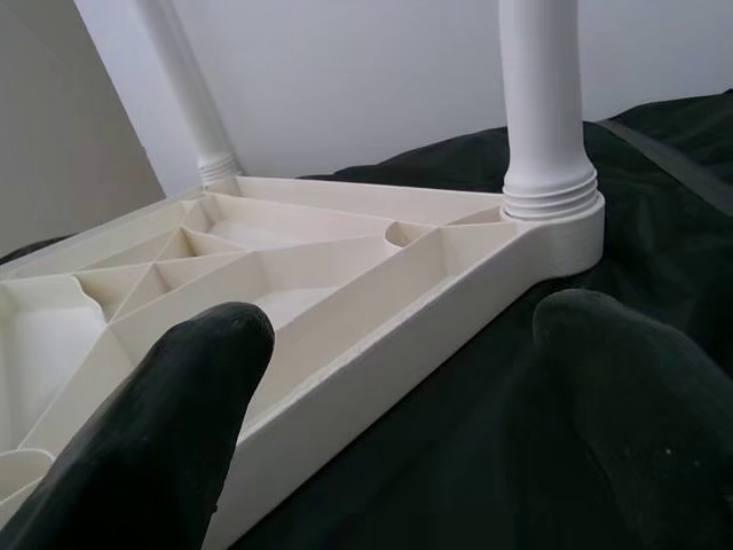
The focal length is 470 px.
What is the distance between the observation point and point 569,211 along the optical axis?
24.3 cm

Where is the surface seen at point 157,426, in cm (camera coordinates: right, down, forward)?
(-2.7, 2.0, 6.0)

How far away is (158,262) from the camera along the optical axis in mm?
340

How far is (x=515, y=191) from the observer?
0.820 feet

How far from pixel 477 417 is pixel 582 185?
13.9 centimetres

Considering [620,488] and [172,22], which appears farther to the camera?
[172,22]

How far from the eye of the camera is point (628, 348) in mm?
74

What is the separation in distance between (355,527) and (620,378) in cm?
11.0

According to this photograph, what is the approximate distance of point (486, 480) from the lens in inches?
5.94

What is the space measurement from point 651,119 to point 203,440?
569 mm

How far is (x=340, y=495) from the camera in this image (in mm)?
162

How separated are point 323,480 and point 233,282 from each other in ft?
0.537

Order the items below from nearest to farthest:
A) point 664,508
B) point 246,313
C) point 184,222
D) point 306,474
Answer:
point 664,508 < point 246,313 < point 306,474 < point 184,222

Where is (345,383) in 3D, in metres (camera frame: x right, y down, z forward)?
(-0.008, 0.043, 0.175)

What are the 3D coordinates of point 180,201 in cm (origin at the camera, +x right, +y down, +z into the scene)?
(-20.3, -7.5, 50.9)

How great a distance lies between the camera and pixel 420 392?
0.654 ft

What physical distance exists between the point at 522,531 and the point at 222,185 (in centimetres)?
52.2

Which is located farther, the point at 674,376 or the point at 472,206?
the point at 472,206

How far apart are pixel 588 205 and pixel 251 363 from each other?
218 millimetres

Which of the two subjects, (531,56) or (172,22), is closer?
(531,56)

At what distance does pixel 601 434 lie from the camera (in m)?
0.077

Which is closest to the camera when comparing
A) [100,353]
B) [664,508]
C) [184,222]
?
[664,508]

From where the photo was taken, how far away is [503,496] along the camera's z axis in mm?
145
